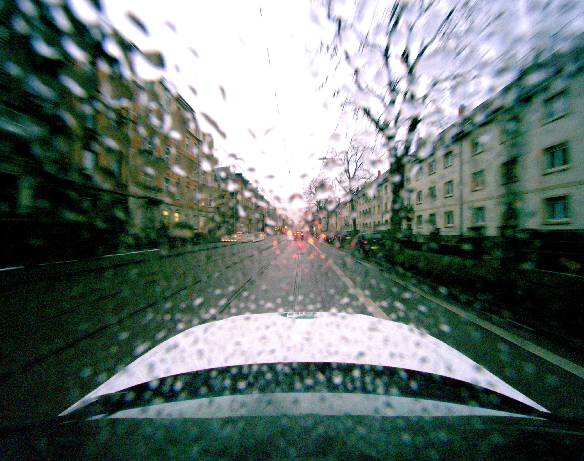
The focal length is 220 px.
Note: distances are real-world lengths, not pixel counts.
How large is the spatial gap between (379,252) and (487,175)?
13.2 meters

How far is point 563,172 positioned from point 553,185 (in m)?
0.83

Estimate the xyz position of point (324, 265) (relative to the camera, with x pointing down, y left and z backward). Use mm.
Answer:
(1631, -1280, -9997)

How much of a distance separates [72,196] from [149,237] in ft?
19.3

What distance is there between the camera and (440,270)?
6.32 meters

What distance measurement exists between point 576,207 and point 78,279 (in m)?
22.7

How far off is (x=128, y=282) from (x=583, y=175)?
21.1 m

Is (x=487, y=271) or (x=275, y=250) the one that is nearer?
(x=487, y=271)

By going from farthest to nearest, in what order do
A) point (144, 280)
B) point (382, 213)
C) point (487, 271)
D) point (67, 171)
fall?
1. point (382, 213)
2. point (67, 171)
3. point (144, 280)
4. point (487, 271)

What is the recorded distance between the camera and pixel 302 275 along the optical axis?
7.67 m

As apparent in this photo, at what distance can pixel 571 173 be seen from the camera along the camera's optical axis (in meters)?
12.0

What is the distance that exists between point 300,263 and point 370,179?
36.3ft

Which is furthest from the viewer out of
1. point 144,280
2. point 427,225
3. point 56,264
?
point 427,225

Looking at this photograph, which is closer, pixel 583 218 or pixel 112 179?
pixel 583 218

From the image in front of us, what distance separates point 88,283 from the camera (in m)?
6.29

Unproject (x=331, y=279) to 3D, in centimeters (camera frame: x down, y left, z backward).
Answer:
(159, -114, -700)

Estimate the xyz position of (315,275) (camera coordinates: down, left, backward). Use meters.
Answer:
(1.60, -0.68, -7.60)

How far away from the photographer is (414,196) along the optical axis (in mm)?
28631

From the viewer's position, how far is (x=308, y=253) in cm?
1537

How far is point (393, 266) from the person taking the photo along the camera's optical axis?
933cm

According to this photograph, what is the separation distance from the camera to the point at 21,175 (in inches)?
472

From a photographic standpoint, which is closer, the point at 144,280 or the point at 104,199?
the point at 144,280

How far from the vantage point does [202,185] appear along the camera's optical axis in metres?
37.8
